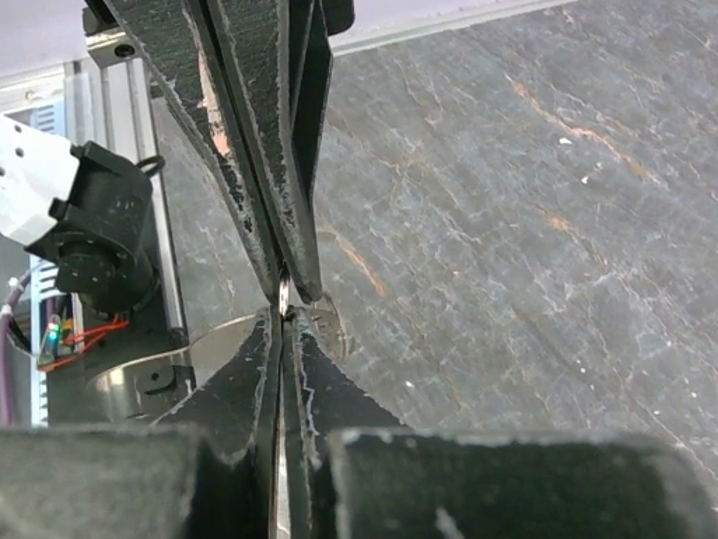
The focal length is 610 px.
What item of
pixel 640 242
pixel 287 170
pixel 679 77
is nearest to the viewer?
pixel 287 170

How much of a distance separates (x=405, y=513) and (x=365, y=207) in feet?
1.725

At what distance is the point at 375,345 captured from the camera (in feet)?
1.601

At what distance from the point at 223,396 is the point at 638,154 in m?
0.581

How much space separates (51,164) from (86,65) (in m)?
0.338

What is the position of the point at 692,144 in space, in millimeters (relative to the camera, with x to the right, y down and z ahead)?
(306, -116, 593)

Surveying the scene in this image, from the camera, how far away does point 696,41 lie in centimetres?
66.1

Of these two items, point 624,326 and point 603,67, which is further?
point 603,67

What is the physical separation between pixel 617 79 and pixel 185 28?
0.610 meters

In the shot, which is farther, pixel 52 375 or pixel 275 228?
pixel 52 375

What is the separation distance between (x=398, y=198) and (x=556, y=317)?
16.8 centimetres

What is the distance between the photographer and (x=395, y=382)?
1.552ft

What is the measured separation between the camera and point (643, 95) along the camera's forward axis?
624 millimetres

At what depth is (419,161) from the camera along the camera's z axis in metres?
0.580

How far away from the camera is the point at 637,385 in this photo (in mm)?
477

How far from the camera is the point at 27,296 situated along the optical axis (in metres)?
0.501

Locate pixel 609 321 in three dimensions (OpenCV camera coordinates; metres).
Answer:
(0.195, 0.040, 0.503)

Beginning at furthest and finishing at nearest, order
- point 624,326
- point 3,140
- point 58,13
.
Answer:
point 58,13
point 624,326
point 3,140

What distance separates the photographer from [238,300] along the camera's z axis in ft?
1.658

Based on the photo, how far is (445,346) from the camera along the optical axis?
489mm

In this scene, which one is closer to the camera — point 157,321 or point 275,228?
point 275,228

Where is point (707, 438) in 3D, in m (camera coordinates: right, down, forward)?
(0.243, 0.119, 0.459)

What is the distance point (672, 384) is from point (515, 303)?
0.124 metres
